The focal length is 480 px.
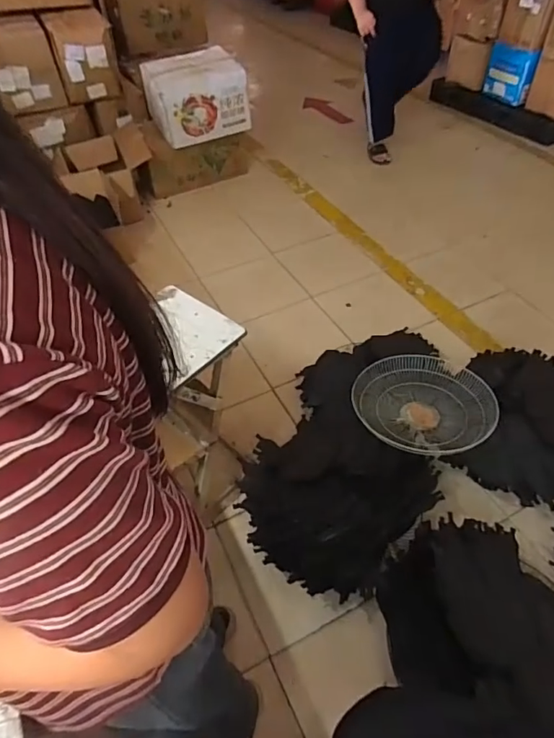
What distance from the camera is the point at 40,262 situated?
23.0 centimetres

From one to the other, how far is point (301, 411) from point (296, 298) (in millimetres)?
791

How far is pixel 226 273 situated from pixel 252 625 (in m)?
1.749

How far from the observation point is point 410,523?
1.413m

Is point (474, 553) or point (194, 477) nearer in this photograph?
point (474, 553)

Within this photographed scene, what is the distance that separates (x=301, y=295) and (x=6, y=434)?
219.6 cm

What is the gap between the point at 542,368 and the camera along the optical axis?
5.527ft

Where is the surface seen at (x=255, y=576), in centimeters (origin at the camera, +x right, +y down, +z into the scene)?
(-6.0, 58.9, 137.1)

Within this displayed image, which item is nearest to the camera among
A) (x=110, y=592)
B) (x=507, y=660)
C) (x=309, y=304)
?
(x=110, y=592)

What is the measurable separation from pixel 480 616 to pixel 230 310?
1.595 meters

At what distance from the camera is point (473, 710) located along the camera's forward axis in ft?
3.467

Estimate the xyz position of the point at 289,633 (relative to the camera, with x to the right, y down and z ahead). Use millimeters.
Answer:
(34, 706, 1292)

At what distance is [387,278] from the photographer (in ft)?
7.550

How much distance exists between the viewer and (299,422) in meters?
1.666

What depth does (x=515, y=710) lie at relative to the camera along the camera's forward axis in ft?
3.462

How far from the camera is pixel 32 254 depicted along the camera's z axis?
0.228 meters

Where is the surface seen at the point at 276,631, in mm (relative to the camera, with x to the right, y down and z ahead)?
(-1, 707, 1302)

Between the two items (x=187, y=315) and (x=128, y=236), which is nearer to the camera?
(x=187, y=315)

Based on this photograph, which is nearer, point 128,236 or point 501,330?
point 501,330

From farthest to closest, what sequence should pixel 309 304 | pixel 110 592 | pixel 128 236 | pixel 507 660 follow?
pixel 128 236, pixel 309 304, pixel 507 660, pixel 110 592

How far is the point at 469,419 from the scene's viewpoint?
5.153 feet

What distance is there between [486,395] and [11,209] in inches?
63.53

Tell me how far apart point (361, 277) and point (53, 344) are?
223.9 centimetres
